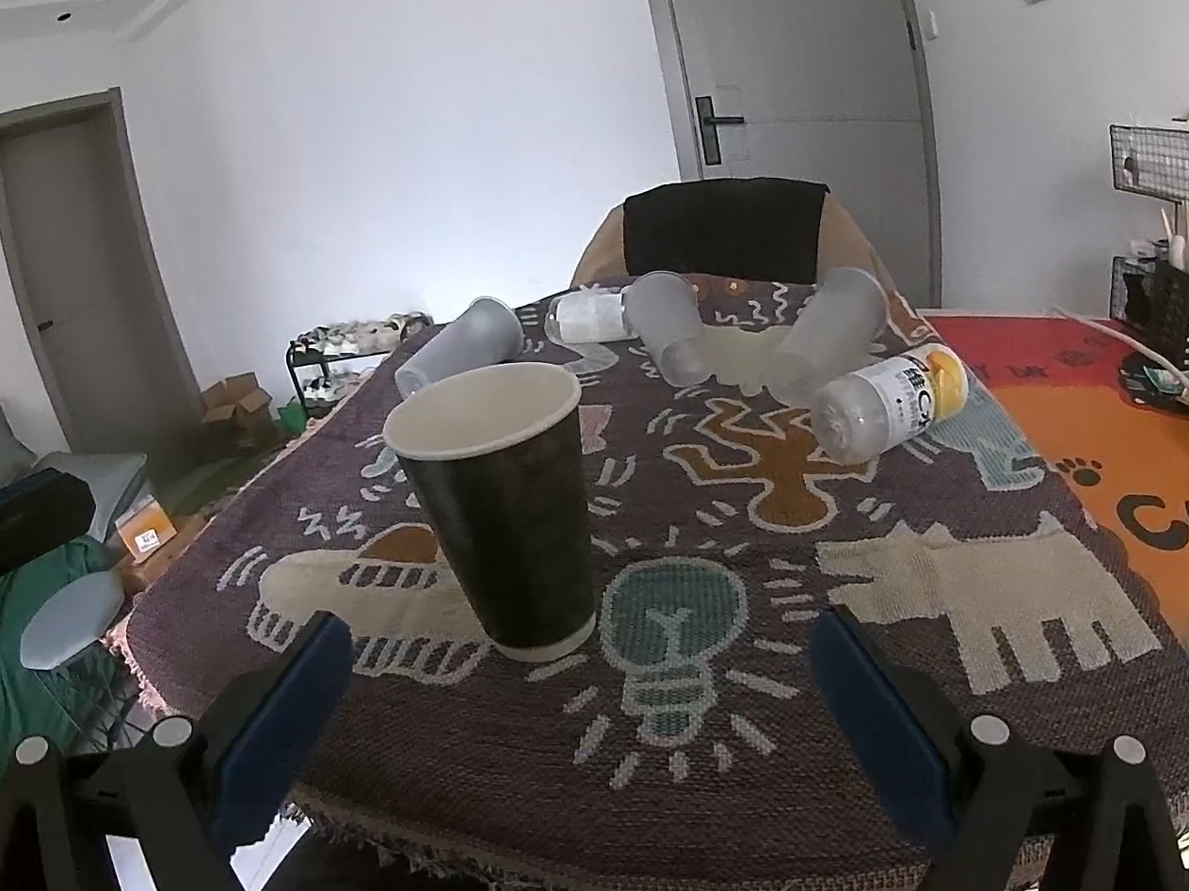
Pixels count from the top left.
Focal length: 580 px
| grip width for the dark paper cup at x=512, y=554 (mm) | 69 |
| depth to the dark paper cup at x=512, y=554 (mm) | 243 |
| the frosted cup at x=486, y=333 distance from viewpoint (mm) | 672 |
